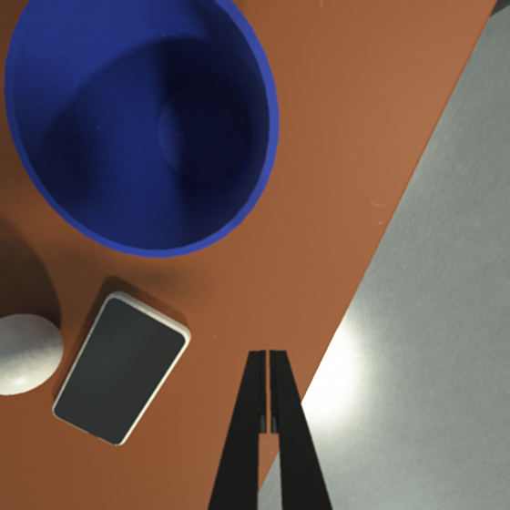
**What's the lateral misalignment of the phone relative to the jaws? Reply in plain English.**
Probably 11.5 centimetres to the left.

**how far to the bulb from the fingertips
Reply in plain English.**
18.8 centimetres away.

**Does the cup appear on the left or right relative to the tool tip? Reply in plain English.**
Left for the cup.

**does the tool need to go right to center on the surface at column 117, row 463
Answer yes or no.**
No

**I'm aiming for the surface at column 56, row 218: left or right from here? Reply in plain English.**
I'd say left.

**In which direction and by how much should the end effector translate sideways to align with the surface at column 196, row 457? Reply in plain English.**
6.2 centimetres to the left or so.

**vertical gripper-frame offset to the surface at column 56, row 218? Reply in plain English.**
1.9 centimetres up in the tool frame.

